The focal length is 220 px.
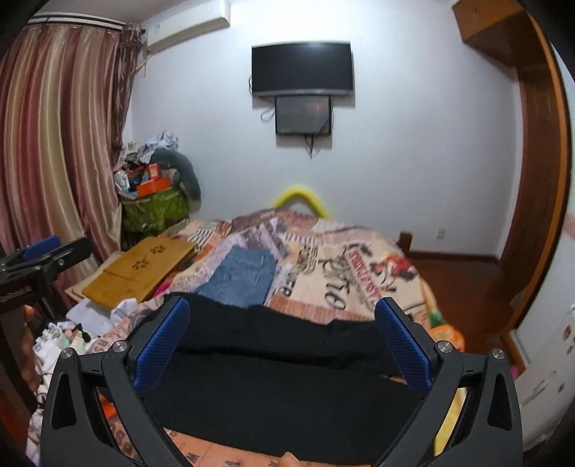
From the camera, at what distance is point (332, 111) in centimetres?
137.5

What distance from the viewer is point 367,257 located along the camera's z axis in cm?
70.0

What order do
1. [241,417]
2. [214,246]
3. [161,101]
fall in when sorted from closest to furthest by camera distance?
1. [241,417]
2. [214,246]
3. [161,101]

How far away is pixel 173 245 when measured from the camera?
0.96 m

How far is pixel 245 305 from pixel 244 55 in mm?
1769

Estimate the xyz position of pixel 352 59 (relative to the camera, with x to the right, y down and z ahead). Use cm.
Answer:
(50.4, -127.5, 112.9)

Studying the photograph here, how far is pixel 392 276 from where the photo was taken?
0.60 meters

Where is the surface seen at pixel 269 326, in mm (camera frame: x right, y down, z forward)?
(-25, 185, 448)

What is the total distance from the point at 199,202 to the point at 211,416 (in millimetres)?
1877

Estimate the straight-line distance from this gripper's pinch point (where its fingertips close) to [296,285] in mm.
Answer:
462

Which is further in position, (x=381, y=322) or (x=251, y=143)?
(x=251, y=143)

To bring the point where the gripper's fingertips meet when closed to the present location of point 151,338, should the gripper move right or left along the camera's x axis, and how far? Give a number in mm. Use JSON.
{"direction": "left", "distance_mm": 57}

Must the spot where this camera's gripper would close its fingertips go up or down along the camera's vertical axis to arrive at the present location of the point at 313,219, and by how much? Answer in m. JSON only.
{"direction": "up", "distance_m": 0.123}

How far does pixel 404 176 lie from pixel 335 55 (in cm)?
104.5

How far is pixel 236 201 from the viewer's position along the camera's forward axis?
183.0 centimetres

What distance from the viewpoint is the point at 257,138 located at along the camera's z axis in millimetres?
1575

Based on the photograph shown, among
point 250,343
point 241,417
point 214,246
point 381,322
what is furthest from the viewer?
point 214,246

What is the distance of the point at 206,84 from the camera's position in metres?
1.43

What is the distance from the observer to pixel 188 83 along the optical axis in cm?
144.2

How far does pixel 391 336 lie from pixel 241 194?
5.874 feet

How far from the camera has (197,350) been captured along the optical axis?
0.37 meters

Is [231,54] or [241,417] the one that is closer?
[241,417]

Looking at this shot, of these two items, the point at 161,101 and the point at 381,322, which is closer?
the point at 381,322

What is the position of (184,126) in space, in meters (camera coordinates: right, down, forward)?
(-0.836, -0.971, 1.615)

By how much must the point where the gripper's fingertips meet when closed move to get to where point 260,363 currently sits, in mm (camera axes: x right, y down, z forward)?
(-38, 182, 218)

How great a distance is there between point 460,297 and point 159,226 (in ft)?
7.63

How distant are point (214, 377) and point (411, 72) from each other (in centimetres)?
199.2
